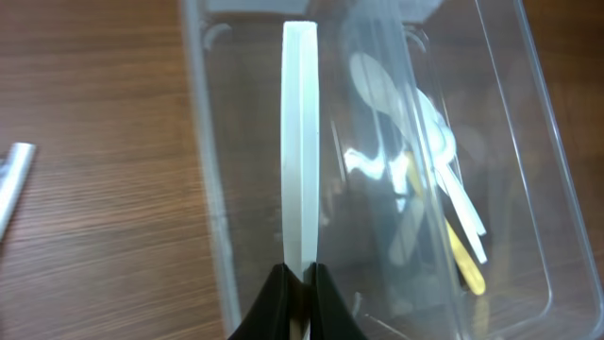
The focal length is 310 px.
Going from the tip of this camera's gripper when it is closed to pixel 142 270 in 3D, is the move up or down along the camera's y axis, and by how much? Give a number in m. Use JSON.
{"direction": "down", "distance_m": 0.041}

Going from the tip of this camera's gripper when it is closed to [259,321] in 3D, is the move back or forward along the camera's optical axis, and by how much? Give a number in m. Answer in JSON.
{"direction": "back", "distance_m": 0.035}

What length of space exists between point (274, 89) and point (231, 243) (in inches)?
5.63

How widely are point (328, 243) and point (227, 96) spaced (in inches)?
6.22

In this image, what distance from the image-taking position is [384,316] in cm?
27.6

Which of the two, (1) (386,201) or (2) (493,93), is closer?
(1) (386,201)

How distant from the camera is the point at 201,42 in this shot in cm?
27.3

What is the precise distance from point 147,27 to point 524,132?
0.428 metres

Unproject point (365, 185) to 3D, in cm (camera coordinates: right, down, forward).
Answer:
(6.0, 1.4, 29.4)

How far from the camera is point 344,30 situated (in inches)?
12.34

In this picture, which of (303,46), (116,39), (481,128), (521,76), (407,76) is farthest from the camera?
(521,76)

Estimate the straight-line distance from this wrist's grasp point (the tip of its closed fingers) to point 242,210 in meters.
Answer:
0.169

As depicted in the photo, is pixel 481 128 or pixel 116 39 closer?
pixel 116 39

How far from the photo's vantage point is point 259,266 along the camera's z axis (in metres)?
0.253

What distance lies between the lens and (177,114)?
256 mm

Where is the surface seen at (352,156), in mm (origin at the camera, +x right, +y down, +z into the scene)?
(48, -14, 296)

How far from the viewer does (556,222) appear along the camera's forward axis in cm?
36.2

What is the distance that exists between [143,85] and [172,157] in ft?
0.212

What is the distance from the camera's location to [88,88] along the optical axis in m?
0.239

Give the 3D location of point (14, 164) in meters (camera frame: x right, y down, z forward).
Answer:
(-0.203, -0.004, 0.214)

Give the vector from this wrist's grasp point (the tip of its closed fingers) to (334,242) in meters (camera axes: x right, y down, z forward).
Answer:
(0.030, 0.030, 0.181)

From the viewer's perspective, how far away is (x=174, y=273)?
23.3cm

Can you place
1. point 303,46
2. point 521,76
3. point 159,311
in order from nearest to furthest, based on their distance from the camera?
1. point 303,46
2. point 159,311
3. point 521,76

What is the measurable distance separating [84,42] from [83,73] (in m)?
0.027

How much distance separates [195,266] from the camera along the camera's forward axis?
23.9cm

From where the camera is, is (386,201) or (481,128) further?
(481,128)

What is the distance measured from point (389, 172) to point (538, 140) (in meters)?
0.226
